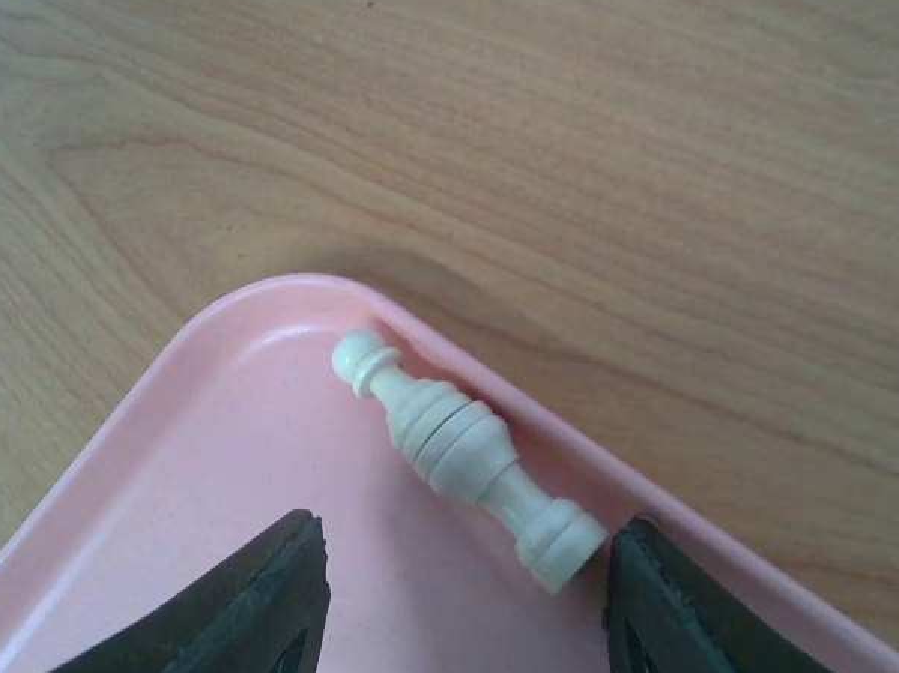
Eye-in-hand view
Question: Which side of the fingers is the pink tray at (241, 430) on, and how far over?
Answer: The side-to-side move that centers the gripper on the pink tray at (241, 430) is 49 mm to the left.

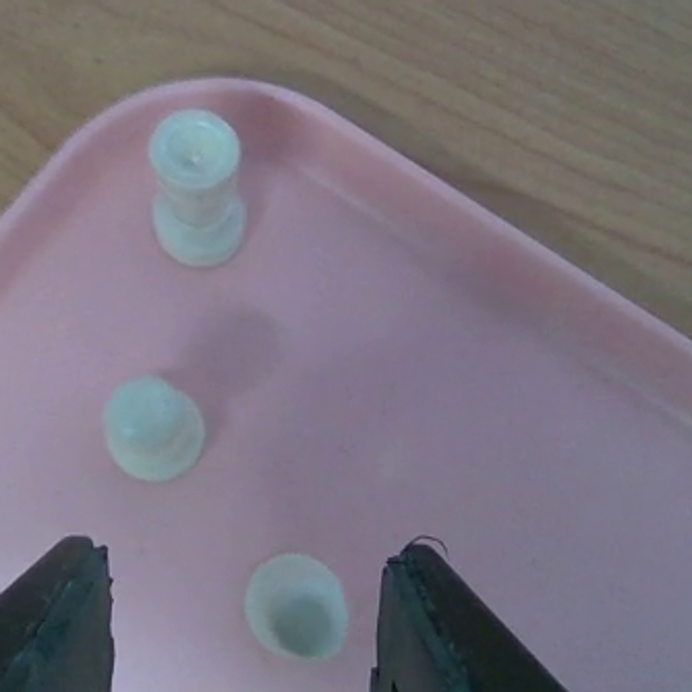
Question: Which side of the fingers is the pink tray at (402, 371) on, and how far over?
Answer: The side-to-side move that centers the gripper on the pink tray at (402, 371) is 26 mm to the right.

